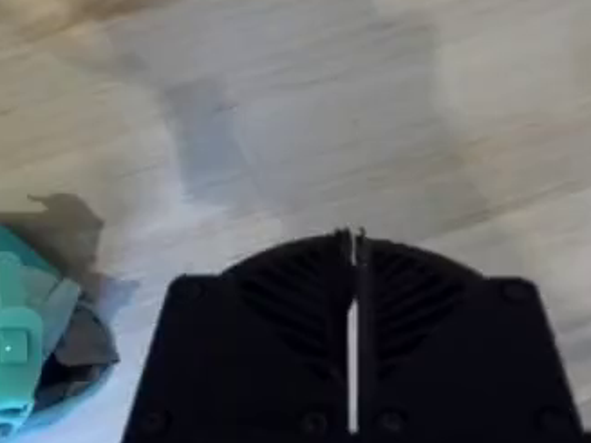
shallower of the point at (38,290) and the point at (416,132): the point at (38,290)
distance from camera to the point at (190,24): 25.4 centimetres
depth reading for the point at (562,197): 32.0 centimetres
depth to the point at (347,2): 25.9 centimetres
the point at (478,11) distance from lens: 26.9 centimetres
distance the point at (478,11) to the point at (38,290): 20.3 centimetres
